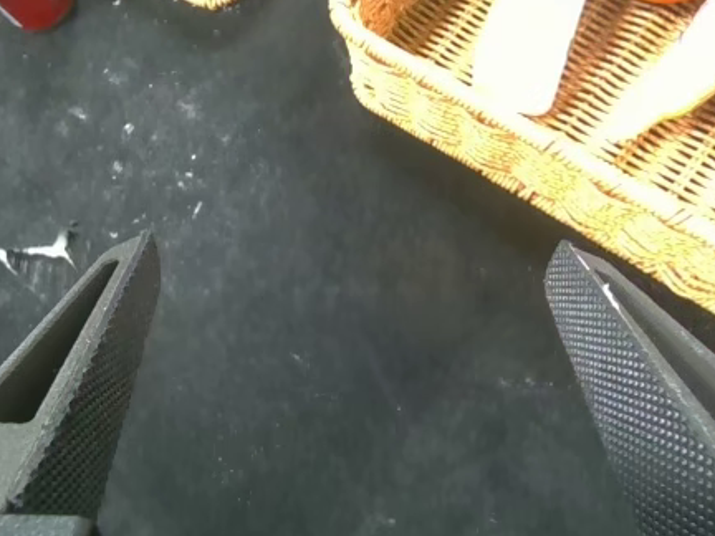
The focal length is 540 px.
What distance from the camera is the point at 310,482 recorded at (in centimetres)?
27.2

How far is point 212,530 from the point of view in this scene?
27.3 centimetres

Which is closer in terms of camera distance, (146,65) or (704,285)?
(704,285)

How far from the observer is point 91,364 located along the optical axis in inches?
3.45

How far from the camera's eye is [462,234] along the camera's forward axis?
295 millimetres

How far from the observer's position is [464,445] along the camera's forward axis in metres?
0.27

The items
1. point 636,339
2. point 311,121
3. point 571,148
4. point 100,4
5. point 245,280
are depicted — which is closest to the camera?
point 636,339

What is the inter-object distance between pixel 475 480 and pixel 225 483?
12.9cm

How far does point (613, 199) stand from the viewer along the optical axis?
23.5cm

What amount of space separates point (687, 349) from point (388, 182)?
0.23 m

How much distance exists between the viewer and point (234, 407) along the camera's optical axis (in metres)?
0.29

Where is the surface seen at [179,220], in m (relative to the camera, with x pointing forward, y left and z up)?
(0.325, 0.110, 0.029)

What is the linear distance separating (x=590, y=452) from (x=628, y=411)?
7.31 inches

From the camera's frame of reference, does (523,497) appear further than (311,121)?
No

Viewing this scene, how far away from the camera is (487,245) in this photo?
0.29 m

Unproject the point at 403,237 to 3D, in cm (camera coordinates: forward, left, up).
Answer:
(30.0, -2.4, 1.7)

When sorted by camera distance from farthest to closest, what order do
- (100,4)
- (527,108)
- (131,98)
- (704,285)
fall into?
(100,4) → (131,98) → (527,108) → (704,285)

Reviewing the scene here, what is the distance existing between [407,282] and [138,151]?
0.647ft

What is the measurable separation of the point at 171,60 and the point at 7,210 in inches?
6.00

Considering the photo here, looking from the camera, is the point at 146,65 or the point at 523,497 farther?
the point at 146,65

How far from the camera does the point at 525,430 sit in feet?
0.86

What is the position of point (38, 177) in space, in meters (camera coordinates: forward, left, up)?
(0.351, 0.218, 0.062)

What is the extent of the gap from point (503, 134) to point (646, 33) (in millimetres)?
120
